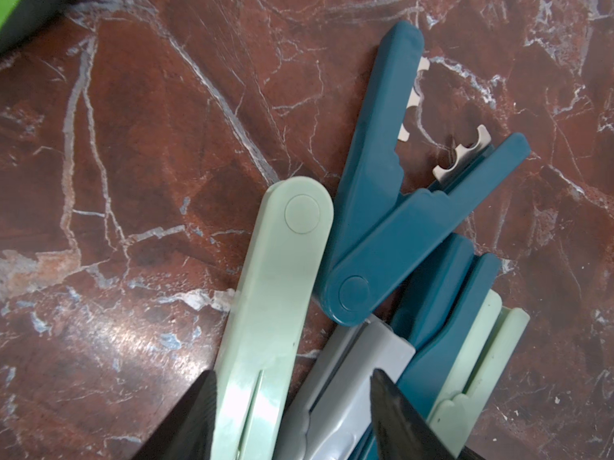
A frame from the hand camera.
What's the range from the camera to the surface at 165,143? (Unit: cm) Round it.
Its depth is about 12 centimetres.
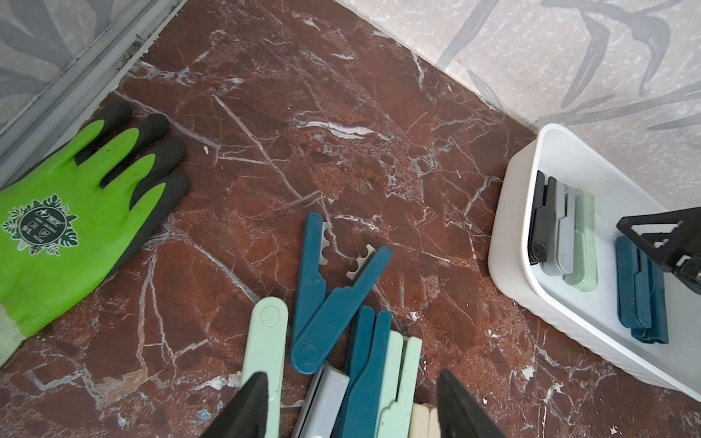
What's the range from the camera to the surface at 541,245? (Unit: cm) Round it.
Its depth is about 37 centimetres.
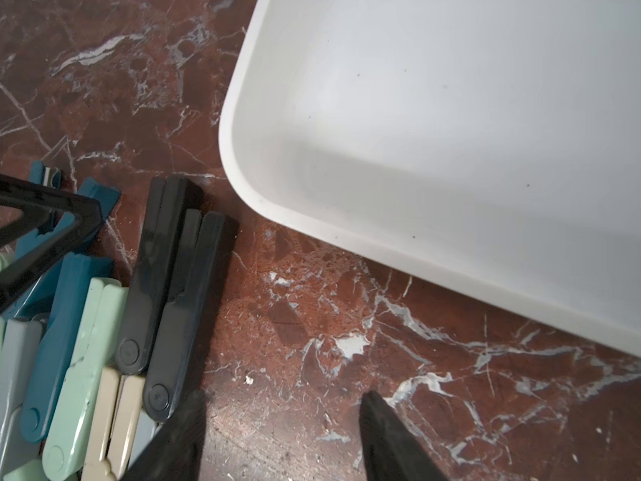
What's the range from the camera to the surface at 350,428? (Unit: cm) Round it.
Its depth is about 19 centimetres.
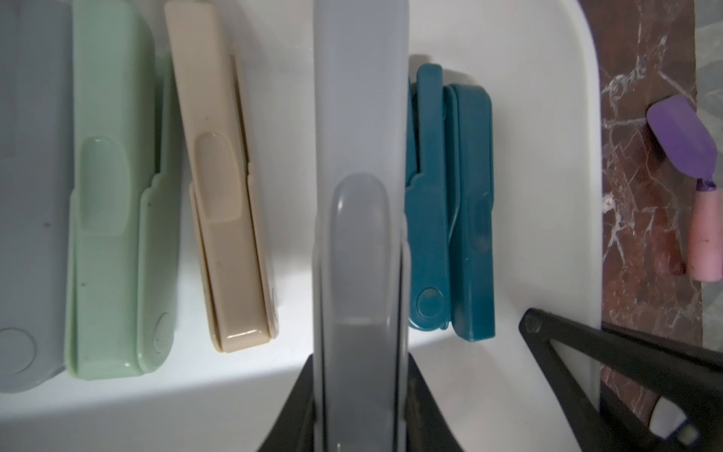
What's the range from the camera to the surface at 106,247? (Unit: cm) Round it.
Its depth is about 10 centimetres.
